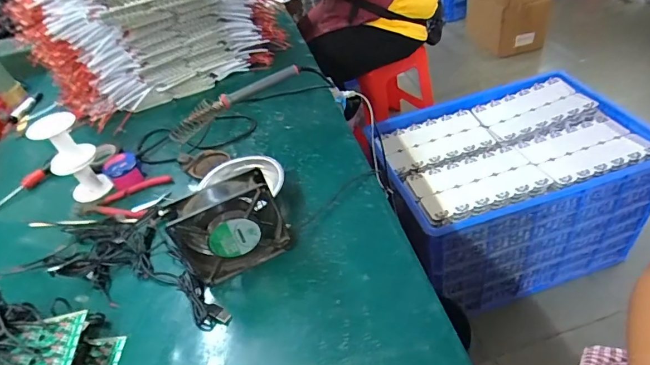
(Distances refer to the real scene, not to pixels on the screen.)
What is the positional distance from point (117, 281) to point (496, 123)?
1034 mm

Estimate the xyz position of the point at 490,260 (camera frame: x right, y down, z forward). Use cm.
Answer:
(42.1, 19.6, 102.2)

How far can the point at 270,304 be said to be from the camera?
501 millimetres

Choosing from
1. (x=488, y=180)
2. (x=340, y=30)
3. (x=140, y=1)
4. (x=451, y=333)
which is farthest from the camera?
(x=340, y=30)

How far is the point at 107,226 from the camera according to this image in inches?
25.14

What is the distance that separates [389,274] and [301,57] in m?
0.654

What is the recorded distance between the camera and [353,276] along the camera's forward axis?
1.631 ft

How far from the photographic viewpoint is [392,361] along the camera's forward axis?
414mm

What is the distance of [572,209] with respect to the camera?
968 millimetres

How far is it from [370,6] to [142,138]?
85.7 centimetres

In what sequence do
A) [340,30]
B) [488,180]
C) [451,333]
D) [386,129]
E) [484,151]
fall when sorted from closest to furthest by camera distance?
[451,333] < [488,180] < [484,151] < [386,129] < [340,30]

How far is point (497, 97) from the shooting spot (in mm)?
1247

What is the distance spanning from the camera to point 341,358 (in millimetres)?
429

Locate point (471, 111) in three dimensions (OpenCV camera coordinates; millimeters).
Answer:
(450, -218, 1238)

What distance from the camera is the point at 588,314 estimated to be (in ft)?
3.586

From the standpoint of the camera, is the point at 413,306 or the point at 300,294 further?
the point at 300,294

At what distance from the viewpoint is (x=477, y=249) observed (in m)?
0.983

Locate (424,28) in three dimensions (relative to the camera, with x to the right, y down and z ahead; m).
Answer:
(0.351, -0.542, 1.423)

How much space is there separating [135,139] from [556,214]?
3.119 feet

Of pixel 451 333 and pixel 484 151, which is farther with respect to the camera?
pixel 484 151

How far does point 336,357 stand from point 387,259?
13.0cm

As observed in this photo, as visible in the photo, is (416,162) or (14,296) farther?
(416,162)

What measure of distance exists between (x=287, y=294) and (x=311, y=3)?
6.063ft
